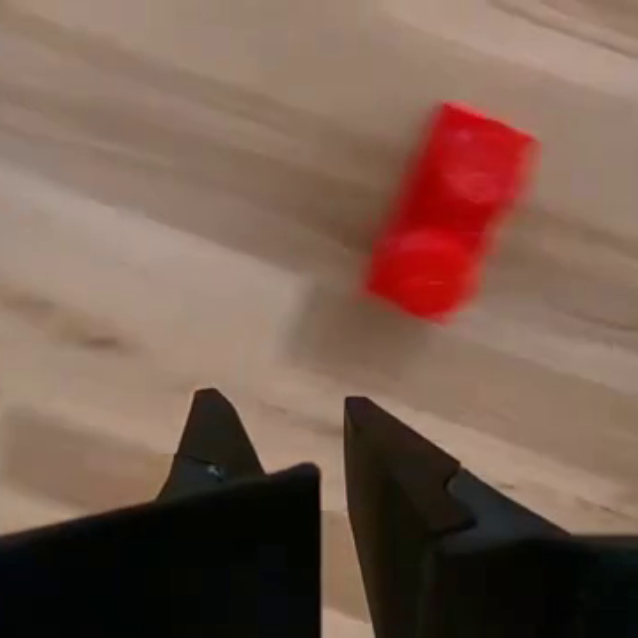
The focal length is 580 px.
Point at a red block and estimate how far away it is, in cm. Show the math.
Position in the image: (451, 208)
Edges: (406, 311), (491, 118)
Size in the image = sqrt((491 - 406)^2 + (311 - 118)^2) = 211 px
Actual size: about 6.0 cm
Distance from the camera = focal length * actual size / size in the image = 580 * 6.0 / 211 = 16.5 cm
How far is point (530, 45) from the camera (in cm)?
17.7
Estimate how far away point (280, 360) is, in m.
0.214
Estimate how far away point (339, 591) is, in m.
0.238
